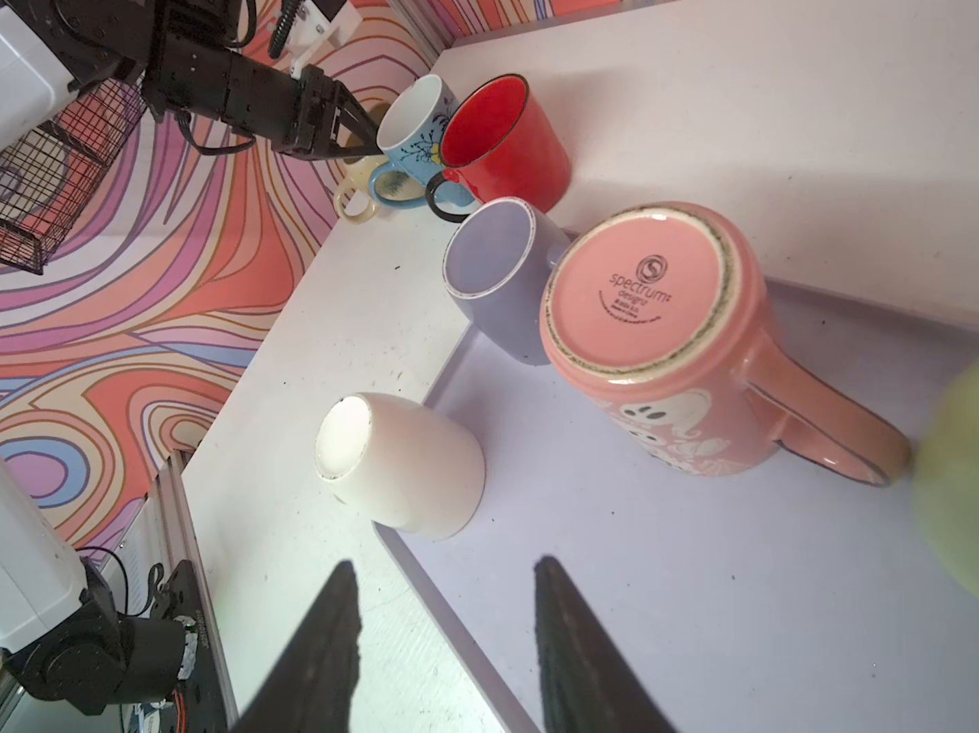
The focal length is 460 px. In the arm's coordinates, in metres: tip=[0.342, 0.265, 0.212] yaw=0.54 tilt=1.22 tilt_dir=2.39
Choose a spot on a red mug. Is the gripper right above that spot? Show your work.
Red mug: pixel (502, 152)
Spot straight below the gripper: (684, 646)
Offset right in the image ≈ -0.018 m
Offset up in the image ≈ 0.295 m
Image right, in the arm's axes = (cos(yaw), sin(yaw)) = (cos(0.54), sin(0.54)) = (0.858, 0.514)
Image up, in the arm's axes = (-sin(yaw), cos(yaw)) = (-0.514, 0.858)
Move = offset right × image right + offset up × image up = -0.018 × (0.858, 0.514) + 0.295 × (-0.514, 0.858) = (-0.167, 0.244) m
New position = tip + move = (0.342, 0.265) + (-0.167, 0.244) = (0.175, 0.509) m
Distance to move = √((-0.167)² + 0.244²) = 0.296 m
Lined up (within 0.02 m)? 0.296 ≥ 0.02, so no
